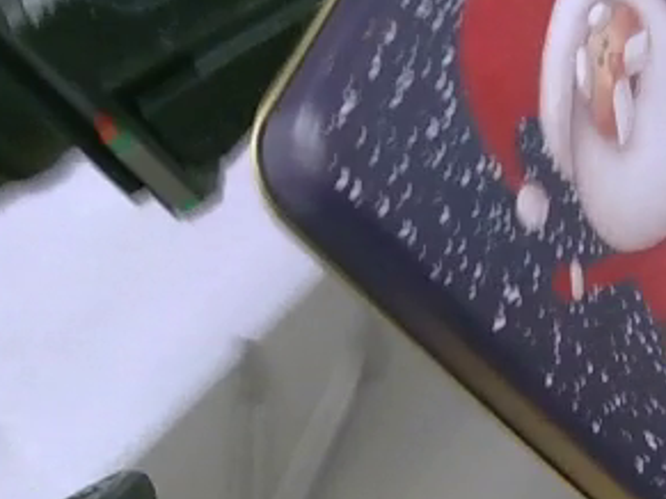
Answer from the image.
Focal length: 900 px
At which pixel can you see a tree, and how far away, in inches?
The camera can't see the tree from here.
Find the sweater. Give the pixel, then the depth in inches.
The camera can't see the sweater from here.
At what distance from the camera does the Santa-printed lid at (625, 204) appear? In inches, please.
8.0 inches
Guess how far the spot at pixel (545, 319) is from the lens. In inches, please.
7.0 inches
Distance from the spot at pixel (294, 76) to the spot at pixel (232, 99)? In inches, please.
1.7 inches
